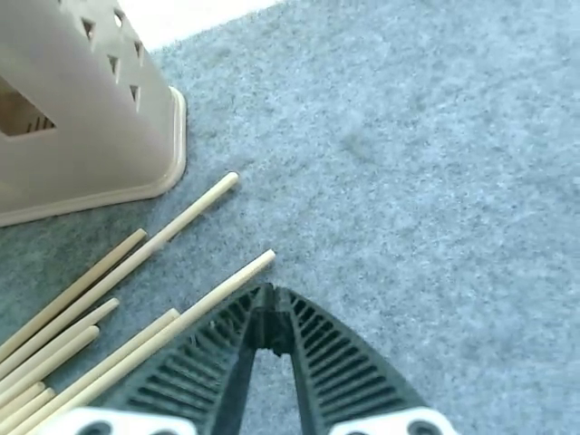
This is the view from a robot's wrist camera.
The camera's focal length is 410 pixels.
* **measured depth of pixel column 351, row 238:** 182mm
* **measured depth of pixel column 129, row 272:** 190mm
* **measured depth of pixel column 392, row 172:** 193mm
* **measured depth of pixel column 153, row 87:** 198mm
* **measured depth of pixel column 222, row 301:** 181mm
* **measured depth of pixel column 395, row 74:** 219mm
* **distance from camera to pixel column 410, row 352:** 158mm
